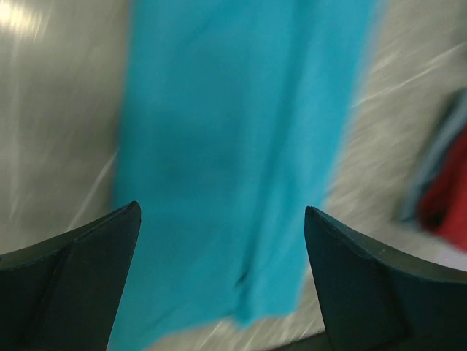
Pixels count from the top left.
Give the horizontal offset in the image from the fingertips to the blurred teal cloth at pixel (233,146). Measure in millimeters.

6 millimeters right

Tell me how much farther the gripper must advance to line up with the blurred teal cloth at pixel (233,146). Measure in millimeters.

Approximately 94 millimeters

